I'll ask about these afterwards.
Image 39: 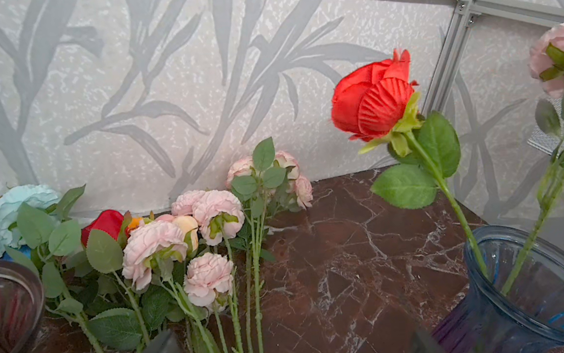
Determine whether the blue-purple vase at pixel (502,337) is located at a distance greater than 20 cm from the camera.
yep

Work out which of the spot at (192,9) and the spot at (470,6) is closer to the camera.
spot at (192,9)

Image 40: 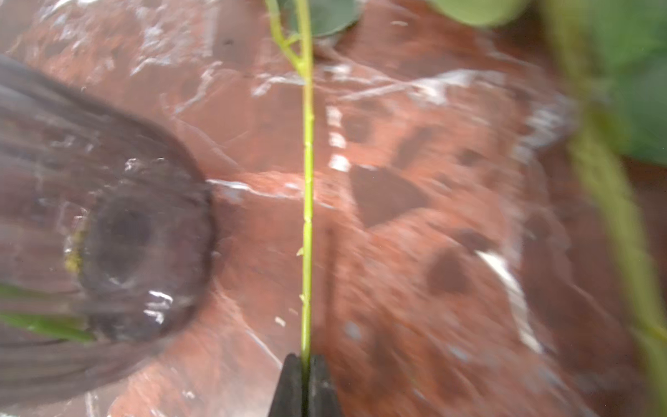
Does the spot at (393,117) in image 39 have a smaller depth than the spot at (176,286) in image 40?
nope

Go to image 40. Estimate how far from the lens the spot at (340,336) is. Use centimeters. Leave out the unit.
10

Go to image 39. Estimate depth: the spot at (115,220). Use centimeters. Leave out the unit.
43

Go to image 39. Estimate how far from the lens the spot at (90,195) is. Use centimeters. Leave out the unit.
56

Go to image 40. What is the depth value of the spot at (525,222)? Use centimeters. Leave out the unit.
10

